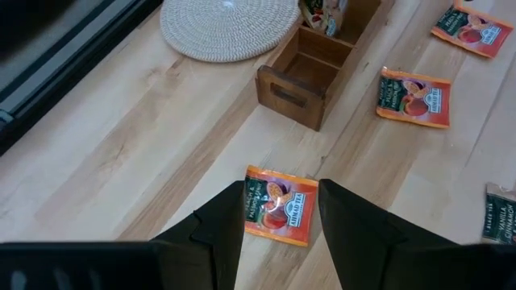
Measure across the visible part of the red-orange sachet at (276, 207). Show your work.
Physical size ≈ 6.3 cm
Edges: (270, 237), (284, 174)
Apparent size = √((284 - 270)² + (237 - 174)²) = 65 px
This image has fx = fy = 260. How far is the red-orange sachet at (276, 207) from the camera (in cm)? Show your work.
Distance from the camera = focal length · physical size / apparent size = 260 · 6.3 / 65 = 25.2 cm
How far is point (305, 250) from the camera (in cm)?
24.2
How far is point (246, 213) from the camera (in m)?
0.26
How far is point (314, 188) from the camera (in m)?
0.26
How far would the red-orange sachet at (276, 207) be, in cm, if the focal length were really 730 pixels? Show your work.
Distance from the camera = focal length · physical size / apparent size = 730 · 6.3 / 65 = 70.8 cm
